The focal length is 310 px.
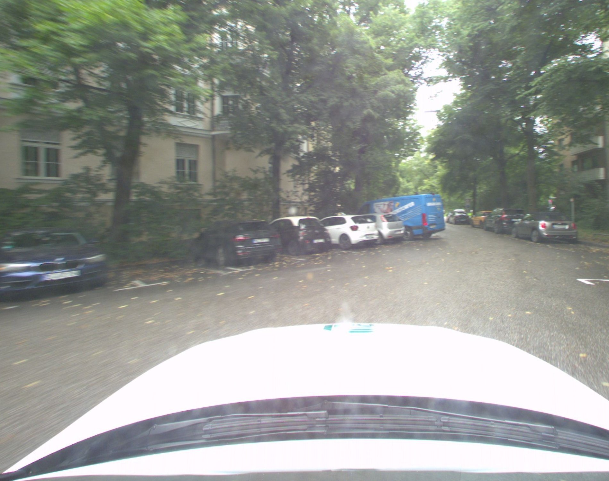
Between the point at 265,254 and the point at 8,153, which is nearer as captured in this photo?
the point at 265,254

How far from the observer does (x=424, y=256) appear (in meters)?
10.0

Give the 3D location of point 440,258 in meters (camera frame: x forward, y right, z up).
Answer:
(9.52, 4.35, -0.56)

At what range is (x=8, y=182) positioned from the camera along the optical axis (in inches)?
585

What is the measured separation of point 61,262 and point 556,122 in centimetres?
1850

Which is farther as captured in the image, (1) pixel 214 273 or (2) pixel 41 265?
(1) pixel 214 273

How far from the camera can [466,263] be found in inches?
333

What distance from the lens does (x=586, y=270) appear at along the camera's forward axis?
696cm

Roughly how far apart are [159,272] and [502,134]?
27.0m

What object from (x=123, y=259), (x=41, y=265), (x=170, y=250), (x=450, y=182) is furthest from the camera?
(x=450, y=182)

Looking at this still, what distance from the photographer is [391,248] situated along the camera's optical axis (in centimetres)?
1228

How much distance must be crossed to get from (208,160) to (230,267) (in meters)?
11.9

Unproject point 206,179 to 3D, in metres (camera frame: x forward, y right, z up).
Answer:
(19.70, -5.86, 3.75)

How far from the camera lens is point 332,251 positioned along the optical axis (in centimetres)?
1226

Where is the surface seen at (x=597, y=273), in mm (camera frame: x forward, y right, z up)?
(6502, 6767, -787)

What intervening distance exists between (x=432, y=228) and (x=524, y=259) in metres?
6.20

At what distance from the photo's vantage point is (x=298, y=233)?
457 inches

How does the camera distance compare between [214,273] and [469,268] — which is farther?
[214,273]

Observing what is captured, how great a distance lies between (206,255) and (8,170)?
10.4 meters

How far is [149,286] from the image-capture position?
24.7 feet

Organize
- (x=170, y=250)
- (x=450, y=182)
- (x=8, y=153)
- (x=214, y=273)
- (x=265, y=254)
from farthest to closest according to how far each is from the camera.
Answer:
1. (x=450, y=182)
2. (x=8, y=153)
3. (x=170, y=250)
4. (x=265, y=254)
5. (x=214, y=273)

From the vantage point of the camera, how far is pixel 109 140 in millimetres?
11790

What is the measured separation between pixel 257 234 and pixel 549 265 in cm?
828
